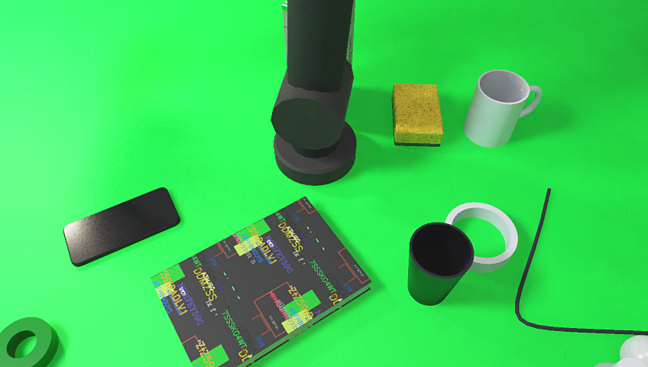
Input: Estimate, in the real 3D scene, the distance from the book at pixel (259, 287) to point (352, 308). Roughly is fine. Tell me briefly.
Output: Close to 116 mm.
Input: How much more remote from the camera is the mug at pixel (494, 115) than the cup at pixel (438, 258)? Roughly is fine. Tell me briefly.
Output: 99 mm.
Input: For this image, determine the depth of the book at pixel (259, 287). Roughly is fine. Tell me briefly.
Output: Somewhere near 595 mm.
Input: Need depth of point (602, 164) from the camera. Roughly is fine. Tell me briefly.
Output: Estimated at 737 mm.
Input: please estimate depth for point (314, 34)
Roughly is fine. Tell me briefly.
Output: Roughly 533 mm.
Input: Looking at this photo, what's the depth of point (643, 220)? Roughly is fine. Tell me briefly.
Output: Close to 676 mm.
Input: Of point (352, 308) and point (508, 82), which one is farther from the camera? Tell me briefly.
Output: I think point (508, 82).
